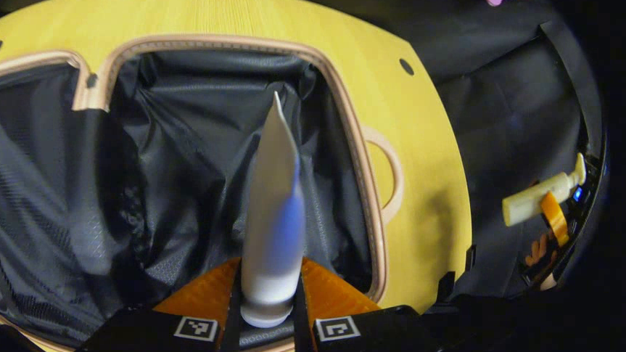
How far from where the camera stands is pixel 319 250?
0.738ft

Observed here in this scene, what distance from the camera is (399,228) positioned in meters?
0.32

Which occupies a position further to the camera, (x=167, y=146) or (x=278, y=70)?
(x=278, y=70)

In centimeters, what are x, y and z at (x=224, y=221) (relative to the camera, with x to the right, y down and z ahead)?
(-7.5, 4.6, 18.6)

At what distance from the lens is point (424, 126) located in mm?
425

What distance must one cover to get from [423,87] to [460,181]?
27.6 cm

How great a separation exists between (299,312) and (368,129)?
28.0 centimetres

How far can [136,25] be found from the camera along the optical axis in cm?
15.5

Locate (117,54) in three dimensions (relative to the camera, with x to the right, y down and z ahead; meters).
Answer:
(-0.141, -0.102, 0.100)

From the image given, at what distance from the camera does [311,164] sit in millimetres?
241

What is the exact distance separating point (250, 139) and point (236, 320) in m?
0.18

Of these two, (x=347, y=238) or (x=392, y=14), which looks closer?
(x=347, y=238)

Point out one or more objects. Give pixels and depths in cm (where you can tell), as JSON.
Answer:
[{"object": "yellow wooden bench", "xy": [215, 13], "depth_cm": 21.7}, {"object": "open pink-rimmed suitcase", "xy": [27, 202]}, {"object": "white squeeze tube", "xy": [273, 216]}, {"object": "pale pump bottle", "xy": [534, 200]}]

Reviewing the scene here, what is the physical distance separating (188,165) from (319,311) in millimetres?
164

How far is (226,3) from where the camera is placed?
0.745ft

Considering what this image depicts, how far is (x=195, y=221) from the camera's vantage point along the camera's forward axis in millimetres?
172

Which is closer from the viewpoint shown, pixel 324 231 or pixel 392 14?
pixel 324 231

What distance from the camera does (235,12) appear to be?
234 mm
